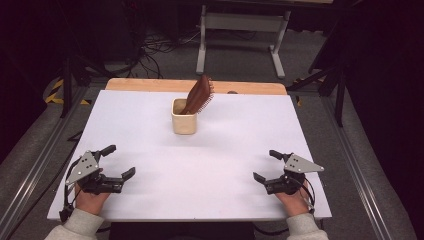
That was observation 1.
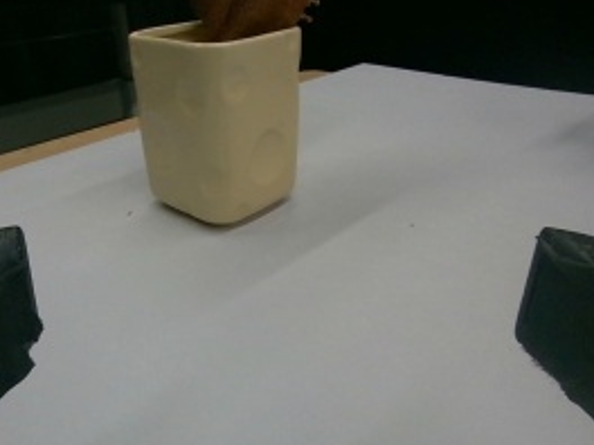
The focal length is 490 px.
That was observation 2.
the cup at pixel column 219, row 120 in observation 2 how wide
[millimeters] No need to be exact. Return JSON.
{"result_mm": 100}
